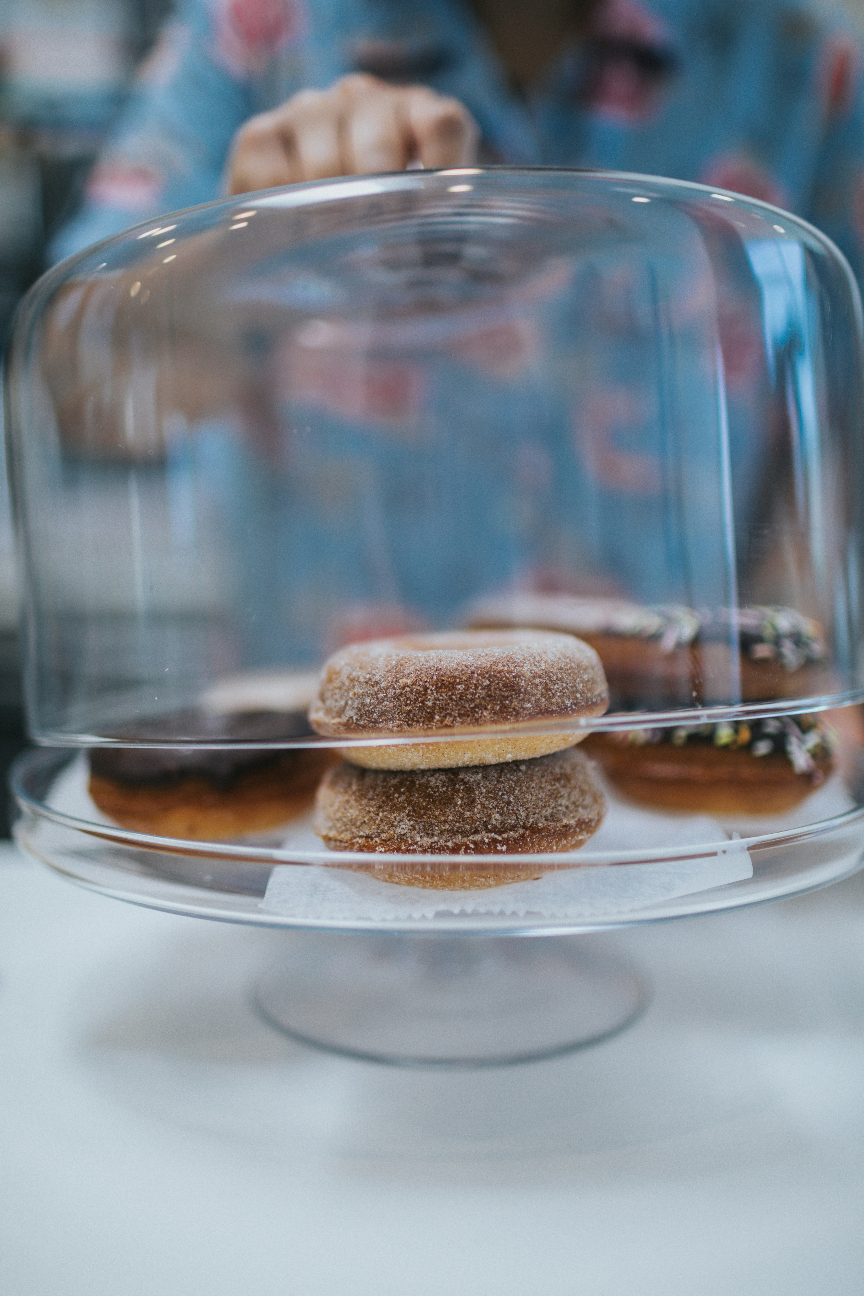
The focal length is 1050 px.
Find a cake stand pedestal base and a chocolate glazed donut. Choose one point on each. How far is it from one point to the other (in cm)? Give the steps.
Cake stand pedestal base: at (450, 998), depth: about 30.0 cm
Chocolate glazed donut: at (719, 765), depth: about 32.4 cm
Offset in the image plane: about 10.5 cm
Depth offset = 32.4 - 30.0 = 2.4 cm
Straight-line distance = sqrt(offset in the image plane^2 + depth offset^2) = sqrt(10.5^2 + 2.4^2) = 10.8 cm
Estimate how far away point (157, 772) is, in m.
0.30
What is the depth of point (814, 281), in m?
0.28
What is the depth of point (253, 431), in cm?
47.4
